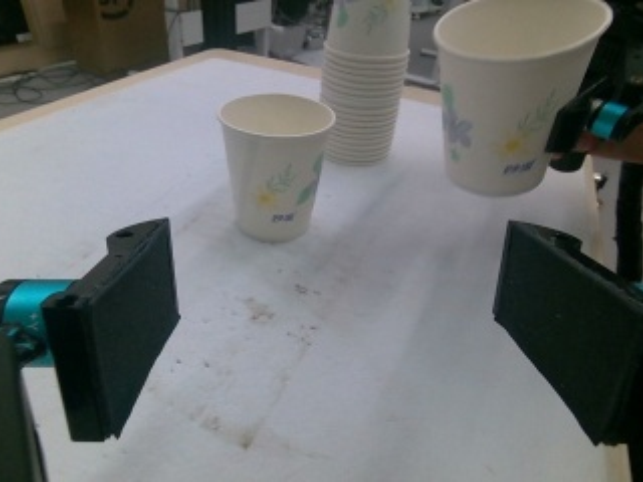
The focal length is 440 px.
To grasp the standing cup at (276, 159), the gripper must open about 5.7 centimetres.
The scene depth at the standing cup at (276, 159) is 25.1 centimetres.
Looking through the camera, the held cup at (515, 95) is about 18.7 centimetres away.
